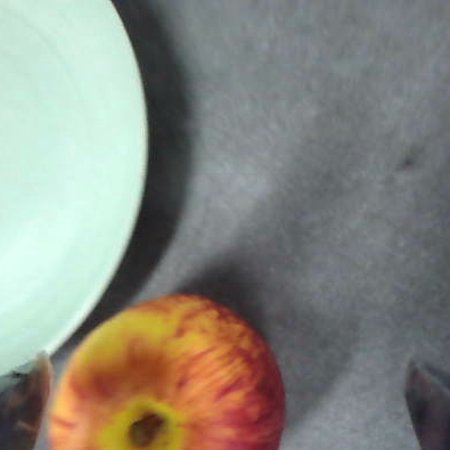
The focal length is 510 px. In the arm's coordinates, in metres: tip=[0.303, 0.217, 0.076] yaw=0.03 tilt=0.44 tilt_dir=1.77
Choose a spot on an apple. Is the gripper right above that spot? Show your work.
Apple: pixel (166, 424)
Spot straight below the gripper: (230, 368)
Offset right in the picture ≈ -0.017 m
Offset up in the picture ≈ -0.015 m
Picture right, in the arm's axes = (cos(yaw), sin(yaw)) = (cos(0.03), sin(0.03)) = (1.000, 0.030)
Picture up, in the arm's axes = (-sin(yaw), cos(yaw)) = (-0.030, 1.000)
Move = offset right × picture right + offset up × picture up = -0.017 × (1.000, 0.030) + (-0.015) × (-0.030, 1.000) = (-0.017, -0.016) m
Target = tip + move = (0.303, 0.217) + (-0.017, -0.016) = (0.286, 0.201) m
Length of the move = √((-0.017)² + (-0.016)²) = 0.023 m
Lined up (within 0.02 m)? 0.023 ≥ 0.02, so no
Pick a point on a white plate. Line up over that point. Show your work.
White plate: pixel (5, 128)
Spot straight below the gripper: (230, 368)
Offset right in the picture ≈ -0.094 m
Offset up in the picture ≈ 0.087 m
Picture right, in the arm's axes = (cos(yaw), sin(yaw)) = (cos(0.03), sin(0.03)) = (1.000, 0.030)
Picture up, in the arm's axes = (-sin(yaw), cos(yaw)) = (-0.030, 1.000)
Move = offset right × picture right + offset up × picture up = -0.094 × (1.000, 0.030) + 0.087 × (-0.030, 1.000) = (-0.097, 0.084) m
Target = tip + move = (0.303, 0.217) + (-0.097, 0.084) = (0.206, 0.301) m
Length of the move = √((-0.097)² + 0.084²) = 0.128 m
Lined up already (within 0.02 m)? 0.128 ≥ 0.02, so no
